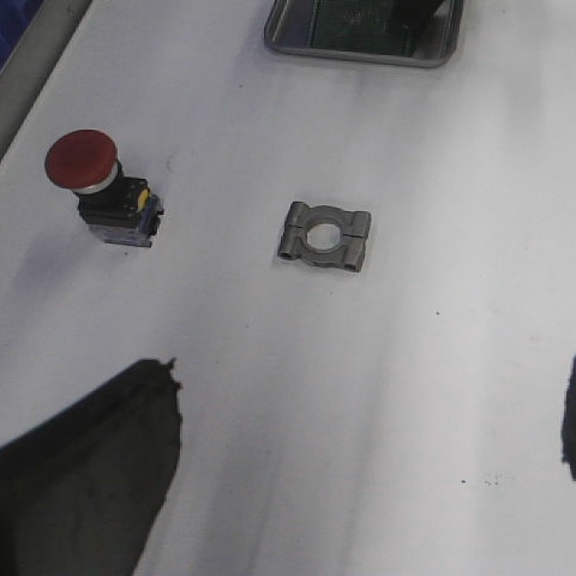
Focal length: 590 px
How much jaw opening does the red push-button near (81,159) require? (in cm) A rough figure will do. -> 4
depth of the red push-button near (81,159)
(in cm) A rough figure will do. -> 32
